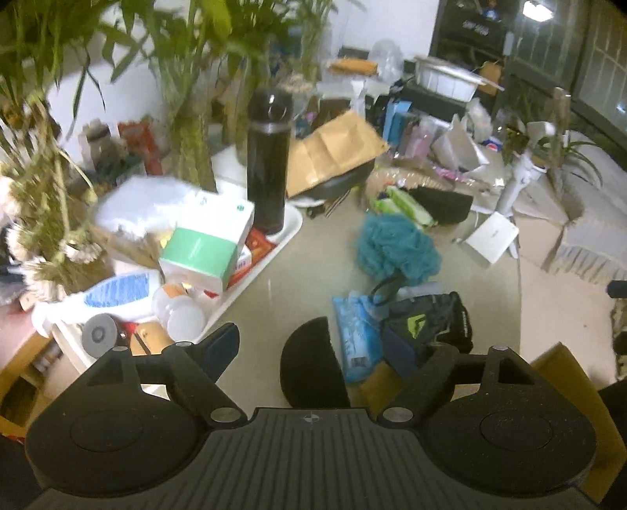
(1) The black sponge at (309, 360) and the teal loofah at (396, 251): distance? Roughly is fine.
Solution: 19 cm
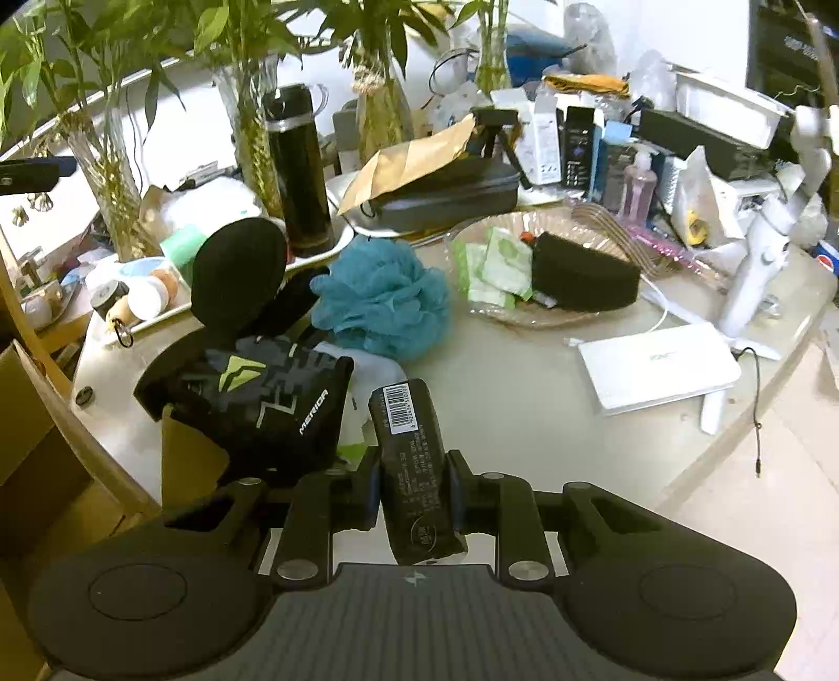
(2) The white box at (658, 364) and the black round cushion at (239, 270): distance? Roughly is fine.
Solution: 39 cm
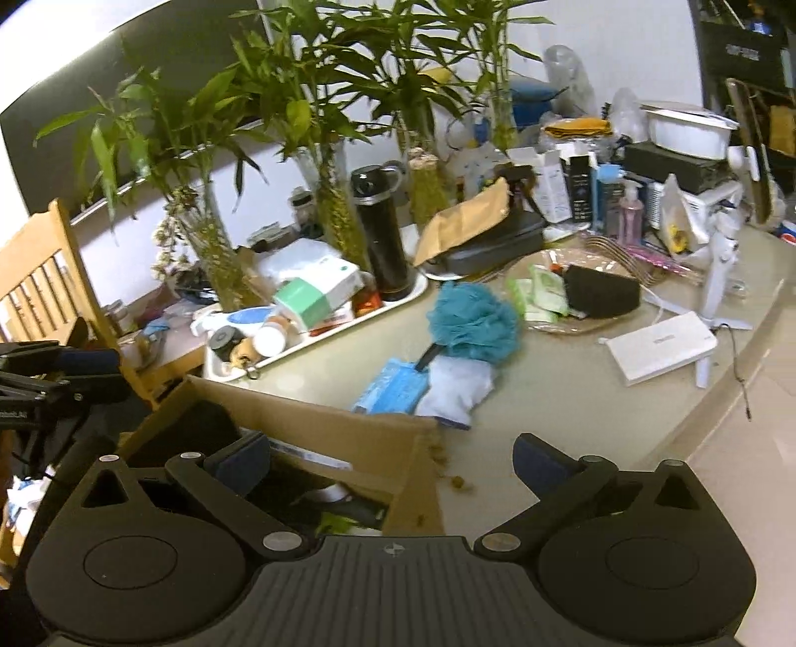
(3) The teal bath pouf at (473, 321) and the open cardboard box at (324, 433): distance? Roughly is fine.
Solution: 25 cm
